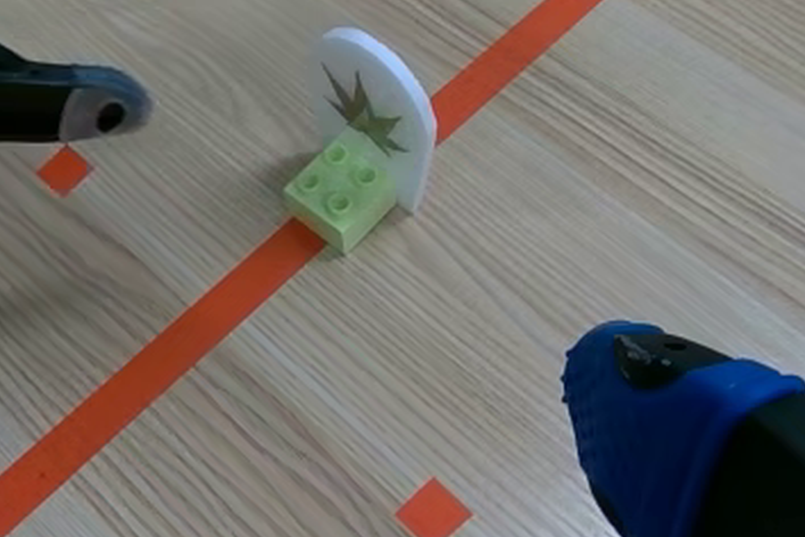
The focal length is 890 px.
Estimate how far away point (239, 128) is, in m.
0.396
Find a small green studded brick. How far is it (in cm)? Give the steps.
Location: (342, 196)
Endpoints: (309, 227), (377, 159)
Span in the image = sqrt((377 - 309)^2 + (227 - 159)^2) = 96 px
Real span ≈ 3.8 cm
Distance = focal length * real span / span in the image = 890 * 3.8 / 96 = 35.2 cm
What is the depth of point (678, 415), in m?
0.093
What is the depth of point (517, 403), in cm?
33.3
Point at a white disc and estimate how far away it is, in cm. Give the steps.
Location: (362, 85)
Endpoints: (311, 64), (431, 154)
Span in the image = sqrt((431 - 311)^2 + (154 - 64)^2) = 150 px
Real span ≈ 5.5 cm
Distance = focal length * real span / span in the image = 890 * 5.5 / 150 = 32.6 cm
